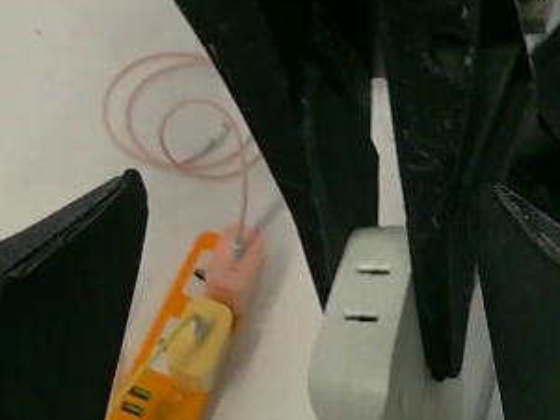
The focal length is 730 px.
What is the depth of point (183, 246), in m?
0.518
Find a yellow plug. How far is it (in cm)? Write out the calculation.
Location: (196, 348)
Opposite edges: (181, 387), (213, 301)
Size in pixels = √((213 - 181)² + (387 - 301)²) = 92 px
Real size ≈ 5.3 cm
Depth = focal length · real size / size in pixels = 730 · 5.3 / 92 = 42.1 cm
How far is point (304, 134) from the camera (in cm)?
15.3
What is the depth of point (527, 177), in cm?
56.2
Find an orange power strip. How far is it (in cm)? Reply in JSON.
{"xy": [153, 417], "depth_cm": 42.2}
